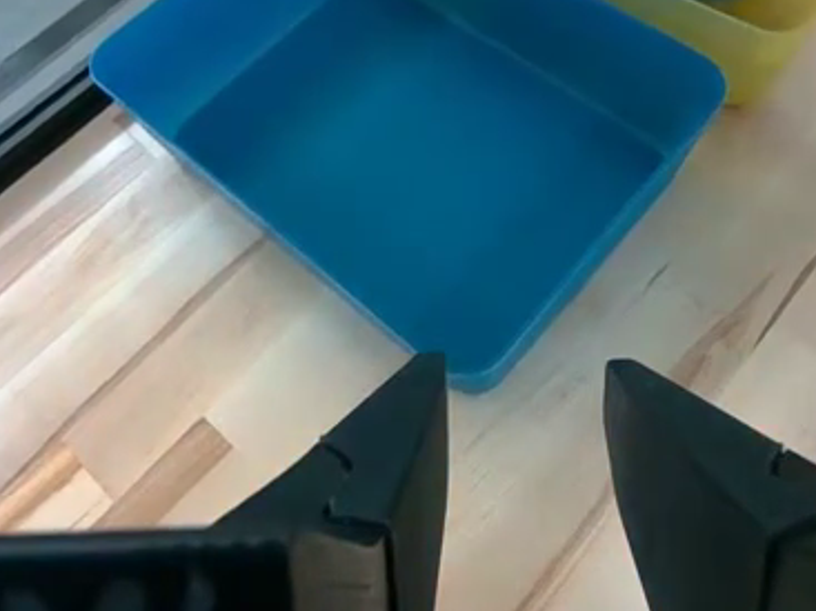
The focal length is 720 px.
If the robot picked up the blue bin at x=421, y=147, it would carry it to the yellow bin at x=741, y=43 by moving it to the right in the frame.
In this shot, the vertical image direction of the blue bin at x=421, y=147 with respect to the yellow bin at x=741, y=43 is down.
